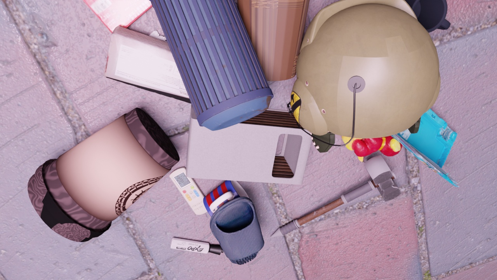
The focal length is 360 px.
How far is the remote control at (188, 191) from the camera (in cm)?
79.0
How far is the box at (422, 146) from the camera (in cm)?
74.2
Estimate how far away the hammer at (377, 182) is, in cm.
83.3
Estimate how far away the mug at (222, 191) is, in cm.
76.1
